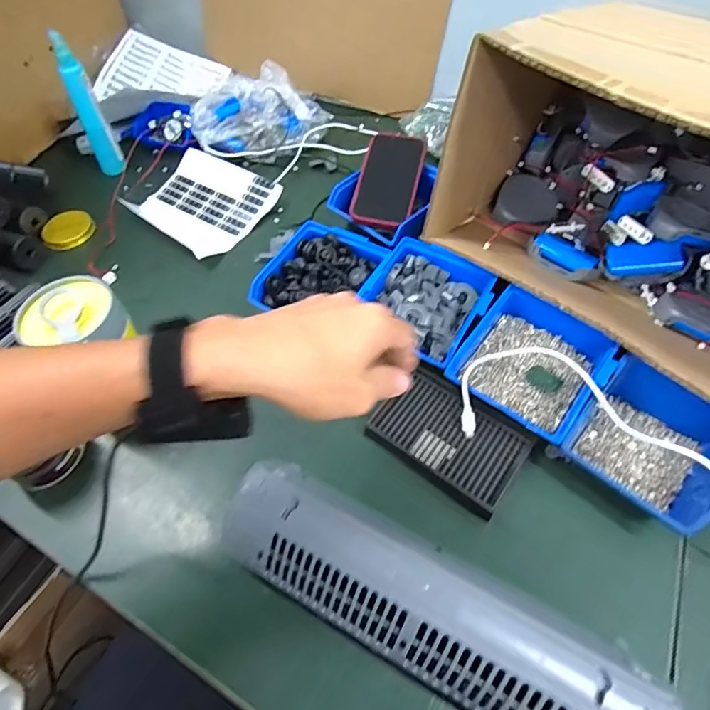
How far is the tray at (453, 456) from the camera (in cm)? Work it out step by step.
Opposite edges: (379, 405), (505, 490)
Real size ≈ 14.7 cm
Size in the image = √((505 - 379)² + (490 - 405)²) = 152 px
Focal length ≈ 480 px
Depth = focal length × real size / size in the image = 480 × 14.7 / 152 = 46.4 cm
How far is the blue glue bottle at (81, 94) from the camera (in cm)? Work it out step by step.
Opposite edges: (51, 29), (117, 176)
Real size ≈ 24.3 cm
Size in the image = √((117 - 51)² + (176 - 29)²) = 161 px
Depth = focal length × real size / size in the image = 480 × 24.3 / 161 = 72.4 cm
